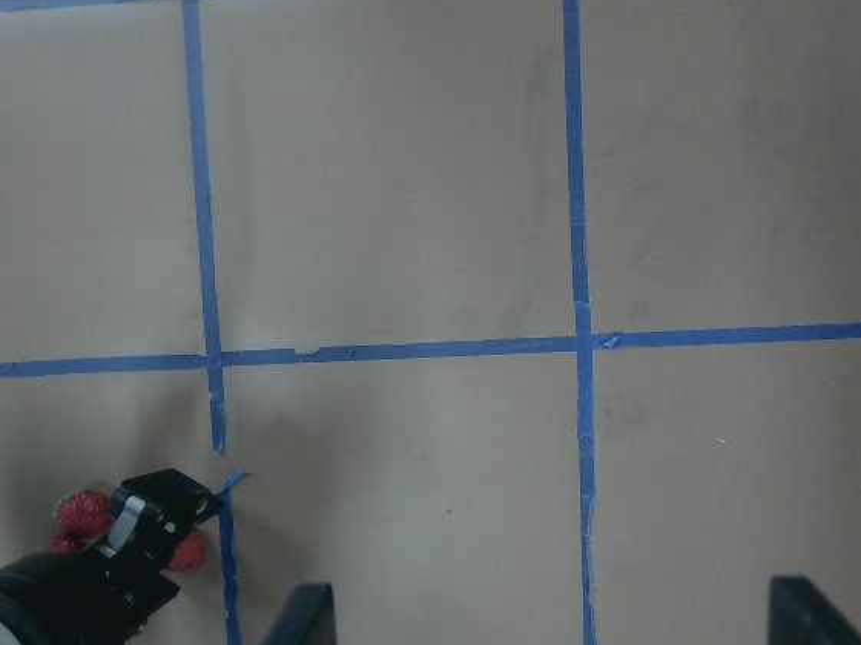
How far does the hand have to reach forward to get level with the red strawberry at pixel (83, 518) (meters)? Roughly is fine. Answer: 0.28
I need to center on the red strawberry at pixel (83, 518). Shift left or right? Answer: left
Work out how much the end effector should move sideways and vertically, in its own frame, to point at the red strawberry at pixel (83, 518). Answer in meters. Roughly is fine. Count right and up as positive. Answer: (-0.28, -0.09)
